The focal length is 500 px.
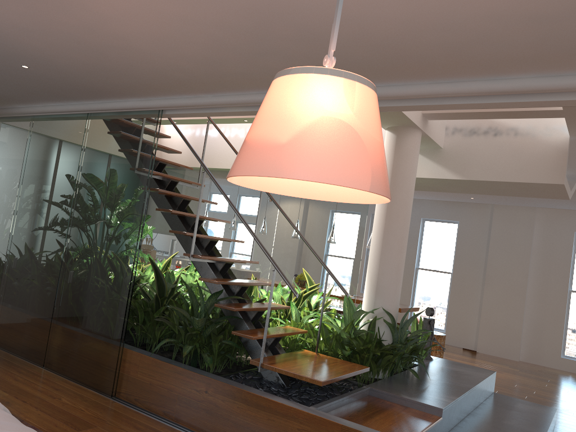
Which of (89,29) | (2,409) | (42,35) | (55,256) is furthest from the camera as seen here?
(55,256)

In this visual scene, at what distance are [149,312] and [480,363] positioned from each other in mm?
5702

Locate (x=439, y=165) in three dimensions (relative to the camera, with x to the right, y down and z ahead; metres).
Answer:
(1.54, -0.51, 5.08)

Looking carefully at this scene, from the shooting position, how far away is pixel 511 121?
477 centimetres

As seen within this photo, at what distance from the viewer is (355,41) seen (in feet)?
7.71

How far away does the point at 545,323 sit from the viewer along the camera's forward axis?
8.55 metres

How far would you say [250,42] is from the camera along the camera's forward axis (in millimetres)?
2537

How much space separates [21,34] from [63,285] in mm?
2227

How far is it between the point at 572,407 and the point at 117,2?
626cm

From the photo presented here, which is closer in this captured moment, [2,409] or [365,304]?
[2,409]

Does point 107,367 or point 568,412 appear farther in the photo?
point 568,412

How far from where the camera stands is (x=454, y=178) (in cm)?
498

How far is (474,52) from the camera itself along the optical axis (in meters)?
2.28

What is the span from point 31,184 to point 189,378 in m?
2.64

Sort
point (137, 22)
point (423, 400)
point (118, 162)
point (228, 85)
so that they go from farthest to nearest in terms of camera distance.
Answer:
1. point (118, 162)
2. point (423, 400)
3. point (228, 85)
4. point (137, 22)

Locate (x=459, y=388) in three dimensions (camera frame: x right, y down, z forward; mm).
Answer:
(1462, 1476, 4258)

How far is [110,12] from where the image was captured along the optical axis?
7.96 feet

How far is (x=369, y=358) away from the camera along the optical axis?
3.96 m

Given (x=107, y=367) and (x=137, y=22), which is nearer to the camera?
(x=137, y=22)

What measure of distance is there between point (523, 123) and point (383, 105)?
93.4 inches

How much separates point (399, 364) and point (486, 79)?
2614 millimetres

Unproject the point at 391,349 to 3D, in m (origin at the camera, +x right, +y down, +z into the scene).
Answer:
(0.87, 1.12, 4.19)

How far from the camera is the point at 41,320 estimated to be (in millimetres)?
4446
